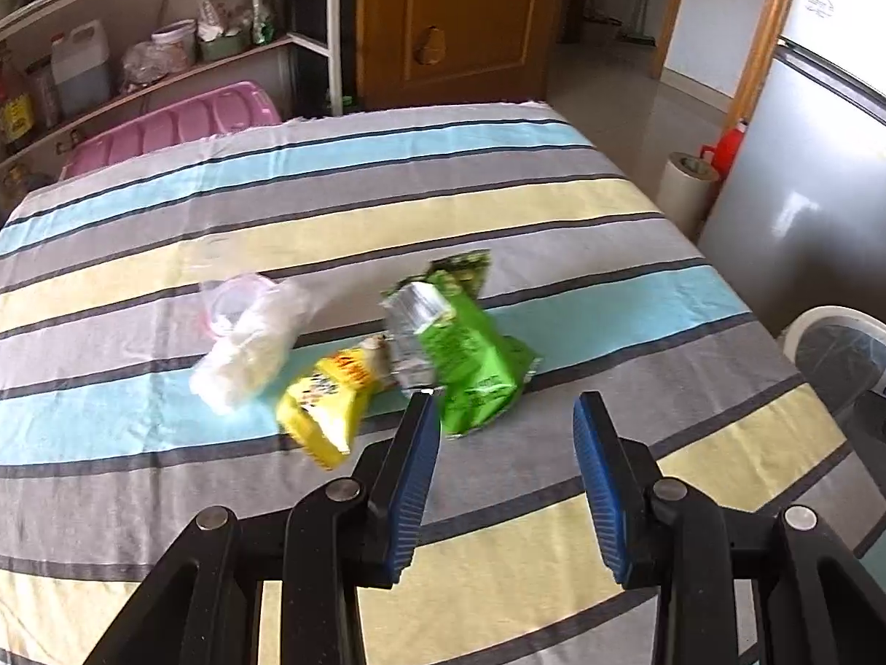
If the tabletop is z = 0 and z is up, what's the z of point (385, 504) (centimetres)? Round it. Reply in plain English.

Its height is 9cm.

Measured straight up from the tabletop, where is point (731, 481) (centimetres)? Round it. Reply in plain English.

Its height is 0cm.

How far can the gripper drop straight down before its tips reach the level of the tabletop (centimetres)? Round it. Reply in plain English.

The tips are 5cm up.

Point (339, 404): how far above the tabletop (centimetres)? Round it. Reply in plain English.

It's 2cm up.

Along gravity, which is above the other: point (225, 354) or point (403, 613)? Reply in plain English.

Point (225, 354) is higher.

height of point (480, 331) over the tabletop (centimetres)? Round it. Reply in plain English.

It's 4cm up.

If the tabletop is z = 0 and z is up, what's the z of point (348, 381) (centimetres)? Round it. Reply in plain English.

It's 2cm up.

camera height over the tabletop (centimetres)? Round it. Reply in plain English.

It's 17cm up.

